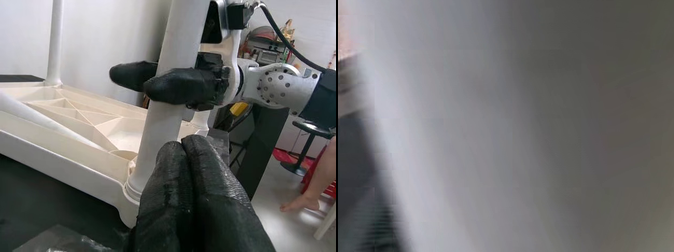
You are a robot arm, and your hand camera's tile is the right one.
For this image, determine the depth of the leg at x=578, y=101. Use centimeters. 4.9 centimeters
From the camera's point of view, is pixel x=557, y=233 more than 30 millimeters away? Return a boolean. true
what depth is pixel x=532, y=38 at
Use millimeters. 46 millimeters
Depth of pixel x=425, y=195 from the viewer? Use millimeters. 61 millimeters
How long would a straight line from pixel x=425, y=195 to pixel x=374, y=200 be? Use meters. 0.015 meters
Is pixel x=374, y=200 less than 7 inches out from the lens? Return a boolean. true
